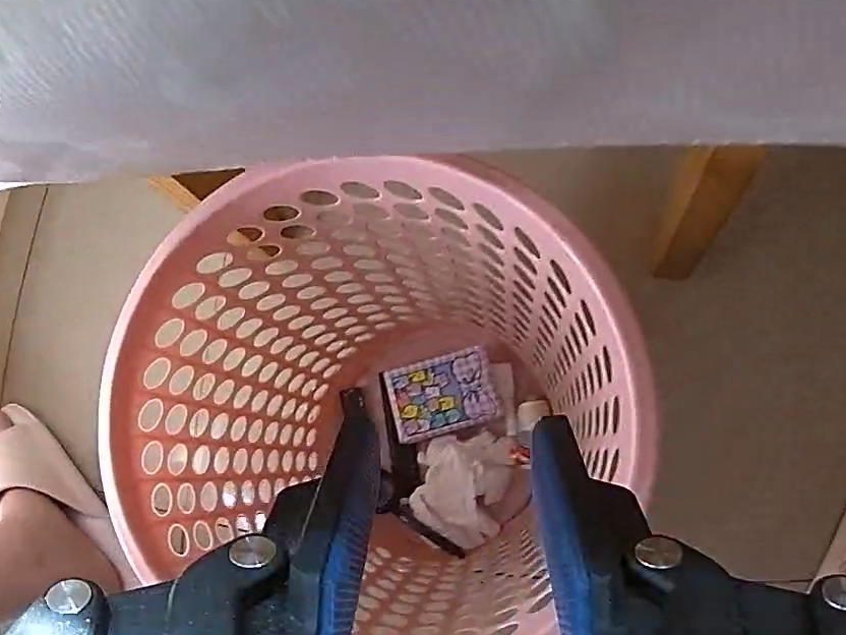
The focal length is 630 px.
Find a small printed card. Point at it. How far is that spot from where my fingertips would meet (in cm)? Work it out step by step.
Where the fingertips would meet: pixel (461, 444), depth ~ 12.9 cm
Small printed card: pixel (439, 392), depth ~ 42.6 cm
Ahead = object depth - fingertip depth = 42.6 - 12.9 = 29.7 cm
Right of the fingertips ~ -1.3 cm
Down from the fingertips ~ 4.6 cm
Straight-line distance = sqrt(ahead**2 + right**2 + down**2) = sqrt(29.7**2 + (-1.3)**2 + 4.6**2) = 30.1 cm
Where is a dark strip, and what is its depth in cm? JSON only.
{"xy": [420, 521], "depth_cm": 41.7}
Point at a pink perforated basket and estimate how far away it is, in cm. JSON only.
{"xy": [214, 400], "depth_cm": 32.9}
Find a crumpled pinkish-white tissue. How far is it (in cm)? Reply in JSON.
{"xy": [462, 485], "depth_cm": 41.2}
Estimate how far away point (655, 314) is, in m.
0.443
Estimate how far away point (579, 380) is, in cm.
31.8
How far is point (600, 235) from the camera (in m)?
0.466
